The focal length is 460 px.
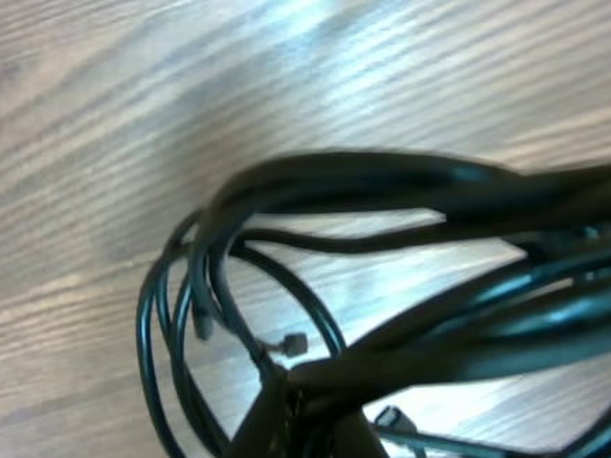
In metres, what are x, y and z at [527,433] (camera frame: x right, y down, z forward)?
(0.164, 0.151, 0.330)

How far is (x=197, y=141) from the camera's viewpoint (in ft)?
0.850

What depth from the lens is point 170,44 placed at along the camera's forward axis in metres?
0.245

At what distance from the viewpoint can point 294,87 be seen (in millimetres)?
255

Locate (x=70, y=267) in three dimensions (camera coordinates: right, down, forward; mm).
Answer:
(-140, 23, 273)

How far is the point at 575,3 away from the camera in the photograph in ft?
0.833

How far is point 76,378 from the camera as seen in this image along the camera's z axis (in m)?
0.292

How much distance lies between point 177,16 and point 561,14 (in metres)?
0.213

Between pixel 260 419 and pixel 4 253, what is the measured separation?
0.261 m

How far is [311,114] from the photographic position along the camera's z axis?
0.260m

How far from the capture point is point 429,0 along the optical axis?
0.248 m

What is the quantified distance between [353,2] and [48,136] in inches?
7.18

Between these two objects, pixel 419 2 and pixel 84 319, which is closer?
pixel 419 2

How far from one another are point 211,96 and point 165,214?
7.3 centimetres

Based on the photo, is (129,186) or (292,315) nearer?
(129,186)

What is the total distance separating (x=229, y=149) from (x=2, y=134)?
0.405 feet

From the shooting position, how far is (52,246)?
0.269 m

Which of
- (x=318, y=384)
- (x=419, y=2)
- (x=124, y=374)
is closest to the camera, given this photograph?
(x=318, y=384)

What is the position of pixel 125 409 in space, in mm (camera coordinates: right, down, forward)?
(-118, 119, 300)

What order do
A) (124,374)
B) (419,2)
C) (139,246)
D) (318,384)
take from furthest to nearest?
(124,374) → (139,246) → (419,2) → (318,384)

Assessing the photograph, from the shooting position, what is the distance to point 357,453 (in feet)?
0.198

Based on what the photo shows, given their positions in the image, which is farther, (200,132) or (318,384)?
(200,132)

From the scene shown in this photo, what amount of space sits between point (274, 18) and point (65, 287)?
0.649 feet
